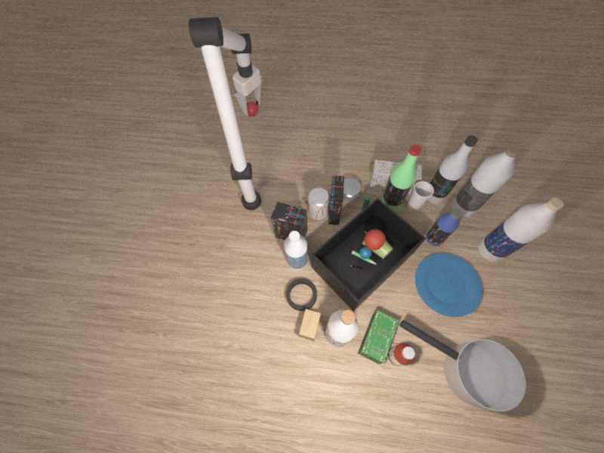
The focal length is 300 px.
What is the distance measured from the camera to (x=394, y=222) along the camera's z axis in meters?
1.009

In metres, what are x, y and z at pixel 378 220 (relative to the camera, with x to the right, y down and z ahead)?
(0.274, -0.023, 1.082)

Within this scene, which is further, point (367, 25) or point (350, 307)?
point (367, 25)

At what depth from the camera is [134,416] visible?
85.0cm

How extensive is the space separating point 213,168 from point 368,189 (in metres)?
0.629

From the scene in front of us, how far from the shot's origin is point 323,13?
1696mm

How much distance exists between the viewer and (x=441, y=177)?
1010 mm

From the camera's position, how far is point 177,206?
3.790 feet

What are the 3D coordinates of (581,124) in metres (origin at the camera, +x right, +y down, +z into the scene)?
(1.181, -0.429, 1.276)

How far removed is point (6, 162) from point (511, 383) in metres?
2.000

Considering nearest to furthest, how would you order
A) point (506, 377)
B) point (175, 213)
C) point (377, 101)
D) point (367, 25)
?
point (506, 377)
point (175, 213)
point (377, 101)
point (367, 25)

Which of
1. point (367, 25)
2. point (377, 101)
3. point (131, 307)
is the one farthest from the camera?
point (367, 25)

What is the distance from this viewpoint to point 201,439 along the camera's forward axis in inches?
32.33

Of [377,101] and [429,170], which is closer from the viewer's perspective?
[429,170]

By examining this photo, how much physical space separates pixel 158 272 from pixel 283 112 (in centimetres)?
84.7

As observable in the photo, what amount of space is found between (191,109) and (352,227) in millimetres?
939

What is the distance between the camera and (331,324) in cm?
75.3

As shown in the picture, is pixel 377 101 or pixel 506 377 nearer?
pixel 506 377

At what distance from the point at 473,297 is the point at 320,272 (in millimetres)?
490

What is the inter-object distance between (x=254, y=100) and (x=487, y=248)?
1137 mm

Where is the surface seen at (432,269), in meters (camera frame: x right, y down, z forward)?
(0.437, 0.145, 1.009)

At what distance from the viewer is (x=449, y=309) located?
94.3cm

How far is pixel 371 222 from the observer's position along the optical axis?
3.599ft
